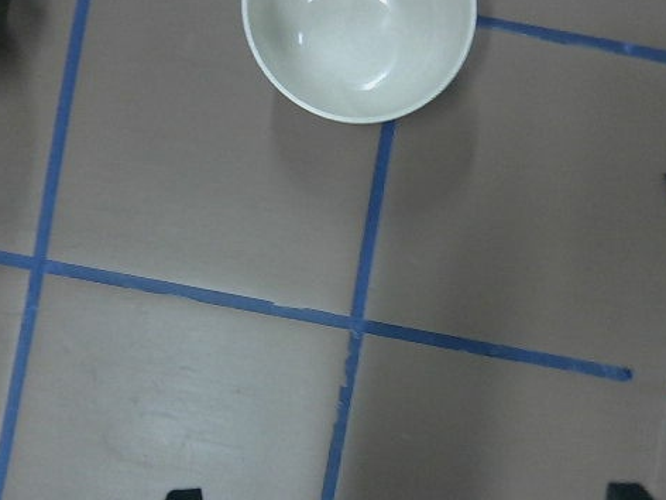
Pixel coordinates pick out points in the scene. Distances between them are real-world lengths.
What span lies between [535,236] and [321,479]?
0.240 m

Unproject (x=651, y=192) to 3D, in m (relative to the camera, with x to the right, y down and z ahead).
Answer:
(0.238, -0.043, 0.481)

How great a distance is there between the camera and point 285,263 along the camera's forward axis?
1.594 ft

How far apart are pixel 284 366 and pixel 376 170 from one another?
0.528 feet

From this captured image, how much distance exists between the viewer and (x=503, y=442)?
0.478 m

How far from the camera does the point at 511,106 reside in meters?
0.486

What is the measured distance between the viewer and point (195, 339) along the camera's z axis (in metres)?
0.486

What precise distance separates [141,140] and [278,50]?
124mm

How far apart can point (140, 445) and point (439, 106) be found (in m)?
0.335

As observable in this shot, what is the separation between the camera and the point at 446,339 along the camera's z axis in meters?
0.482

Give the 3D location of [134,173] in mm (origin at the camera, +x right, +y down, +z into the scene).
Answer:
(-147, -57, 491)

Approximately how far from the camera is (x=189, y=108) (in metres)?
0.491

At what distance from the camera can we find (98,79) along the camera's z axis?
49.3 cm

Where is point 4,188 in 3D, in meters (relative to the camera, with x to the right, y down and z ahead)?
(-0.243, -0.046, 0.492)

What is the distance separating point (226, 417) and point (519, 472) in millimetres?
221

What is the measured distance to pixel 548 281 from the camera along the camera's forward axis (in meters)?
0.481

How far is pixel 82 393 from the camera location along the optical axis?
0.486 m

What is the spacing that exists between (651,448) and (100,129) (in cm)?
47.3
